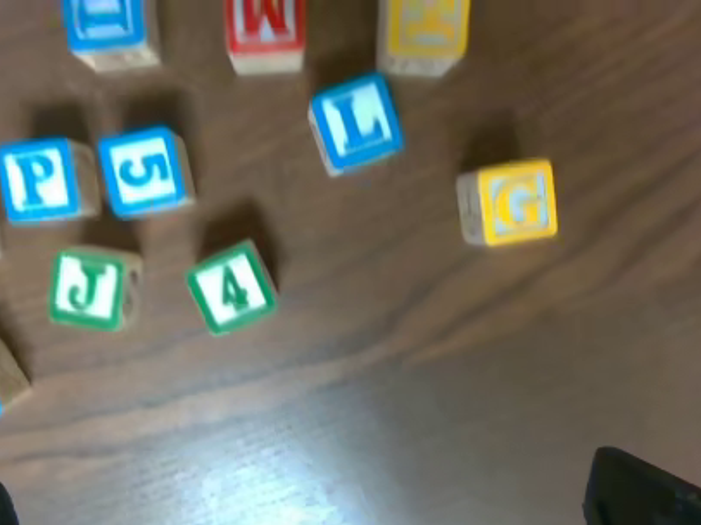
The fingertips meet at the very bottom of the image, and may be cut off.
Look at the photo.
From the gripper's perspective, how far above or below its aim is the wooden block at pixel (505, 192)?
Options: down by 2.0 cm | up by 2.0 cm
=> up by 2.0 cm
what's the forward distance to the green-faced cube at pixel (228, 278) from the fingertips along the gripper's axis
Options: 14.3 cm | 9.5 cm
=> 14.3 cm
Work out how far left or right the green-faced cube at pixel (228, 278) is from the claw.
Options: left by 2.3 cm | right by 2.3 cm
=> left by 2.3 cm
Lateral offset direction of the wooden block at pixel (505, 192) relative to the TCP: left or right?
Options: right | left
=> right
